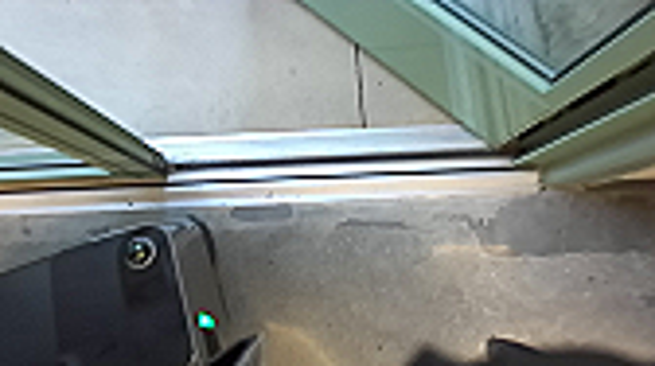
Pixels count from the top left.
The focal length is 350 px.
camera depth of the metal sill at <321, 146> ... 96.9 centimetres
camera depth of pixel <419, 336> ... 87.0 centimetres
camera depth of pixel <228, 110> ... 102.9 centimetres
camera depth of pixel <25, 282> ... 65.5 centimetres
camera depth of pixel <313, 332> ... 92.1 centimetres
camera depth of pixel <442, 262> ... 83.3 centimetres
